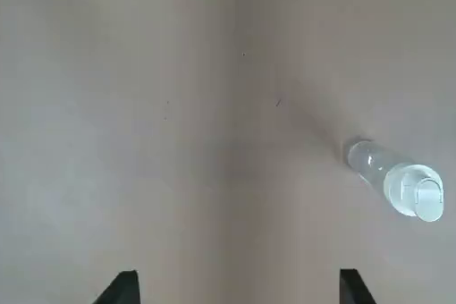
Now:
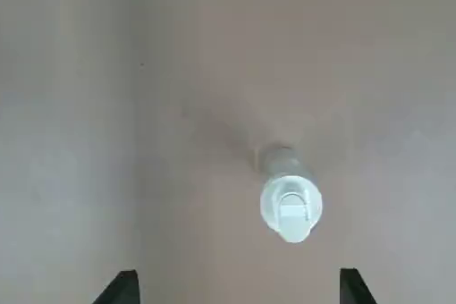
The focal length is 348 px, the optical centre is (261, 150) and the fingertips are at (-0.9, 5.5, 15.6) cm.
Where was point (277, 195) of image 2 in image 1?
[407, 181]
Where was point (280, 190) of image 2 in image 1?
[409, 176]
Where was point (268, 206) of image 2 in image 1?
[396, 191]
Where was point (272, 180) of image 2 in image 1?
[398, 168]
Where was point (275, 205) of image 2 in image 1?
[405, 190]
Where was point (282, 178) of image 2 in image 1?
[411, 166]
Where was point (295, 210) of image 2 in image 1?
[431, 194]
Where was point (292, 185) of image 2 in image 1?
[420, 173]
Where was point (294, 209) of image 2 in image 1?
[431, 193]
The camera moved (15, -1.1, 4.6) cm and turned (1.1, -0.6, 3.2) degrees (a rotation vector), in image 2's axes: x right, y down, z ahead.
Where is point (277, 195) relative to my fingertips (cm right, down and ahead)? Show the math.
In image 1: (407, 181)
Lens distortion: small
With the camera's turn undone = (407, 181) rotated by (-1.1, 0.6, -3.2) degrees = (413, 180)
Shift in x = 413 - 277 = 136 px
Pixels from centre = 413 - 261 = 152 px
Depth = (focal length * move right - pixels from centre * move ahead) / shift = (348 * 15 - 152 * 4.6) / 136 = (5220 - 699.2) / 136 = 4520.8 / 136 = 33.2 cm
Right of the camera = (x - centre x) * depth / focal length = (277 - 261) * 33.2 / 348 = 1.5 cm
Down from the camera = (y - centre y) * depth / focal length = (195 - 150) * 33.2 / 348 = 4.3 cm
From the fingertips = (right, down, depth) - fingertips = (1.5, 4.3, 33.2) - (-0.9, 5.5, 15.6) = (2.4, -1.2, 17.6) cm
Would the fingertips close on that exact spot? no
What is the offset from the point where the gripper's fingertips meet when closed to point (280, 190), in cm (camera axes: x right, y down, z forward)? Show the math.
In image 1: (409, 176)
Lens distortion: small
With the camera's turn undone = (409, 176) rotated by (-1.1, 0.6, -3.2) degrees = (415, 174)
Shift in x = 415 - 280 = 135 px
Pixels from centre = 415 - 261 = 154 px
Depth = (focal length * move right - pixels from centre * move ahead) / shift = (348 * 15 - 154 * 4.6) / 135 = (5220 - 708.4) / 135 = 4511.6 / 135 = 33.4 cm
Right of the camera = (x - centre x) * depth / focal length = (280 - 261) * 33.4 / 348 = 1.8 cm
Down from the camera = (y - centre y) * depth / focal length = (190 - 150) * 33.4 / 348 = 3.8 cm
From the fingertips = (right, down, depth) - fingertips = (1.8, 3.8, 33.4) - (-0.9, 5.5, 15.6) = (2.7, -1.7, 17.8) cm
Would the fingertips close on that exact spot? no
